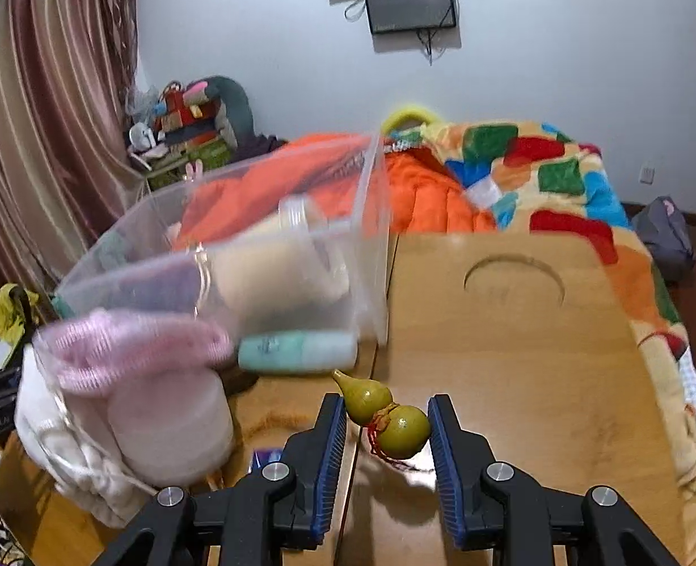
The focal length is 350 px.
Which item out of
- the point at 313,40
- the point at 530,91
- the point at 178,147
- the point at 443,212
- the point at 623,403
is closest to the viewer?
the point at 623,403

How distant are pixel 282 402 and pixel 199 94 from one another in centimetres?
193.4

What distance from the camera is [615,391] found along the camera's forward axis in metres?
0.14

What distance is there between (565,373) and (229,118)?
6.516ft

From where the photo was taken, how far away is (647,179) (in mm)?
1347

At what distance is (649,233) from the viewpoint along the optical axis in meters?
1.01

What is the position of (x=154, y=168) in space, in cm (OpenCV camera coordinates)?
(-108.3, -65.5, 166.6)

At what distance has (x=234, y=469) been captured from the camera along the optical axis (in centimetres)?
15.2

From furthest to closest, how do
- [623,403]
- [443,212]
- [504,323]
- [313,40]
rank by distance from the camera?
[313,40]
[443,212]
[504,323]
[623,403]

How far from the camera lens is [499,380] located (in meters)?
0.16

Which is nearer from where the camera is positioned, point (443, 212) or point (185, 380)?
point (185, 380)

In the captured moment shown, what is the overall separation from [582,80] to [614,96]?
0.19 metres

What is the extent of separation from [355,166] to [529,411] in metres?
0.23

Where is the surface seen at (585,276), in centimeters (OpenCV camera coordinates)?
(16.7, -0.9, 20.8)

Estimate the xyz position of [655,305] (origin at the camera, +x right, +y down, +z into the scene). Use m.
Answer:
(0.424, 0.019, 0.348)

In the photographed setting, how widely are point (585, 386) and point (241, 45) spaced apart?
2.12 meters

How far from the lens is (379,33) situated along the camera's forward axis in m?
1.39

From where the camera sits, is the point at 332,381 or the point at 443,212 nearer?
the point at 332,381

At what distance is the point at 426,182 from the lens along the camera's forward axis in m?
0.43

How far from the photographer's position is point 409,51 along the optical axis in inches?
56.03

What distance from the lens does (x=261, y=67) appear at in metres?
1.64

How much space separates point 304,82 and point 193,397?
1880 millimetres

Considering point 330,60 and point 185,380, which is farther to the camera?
point 330,60
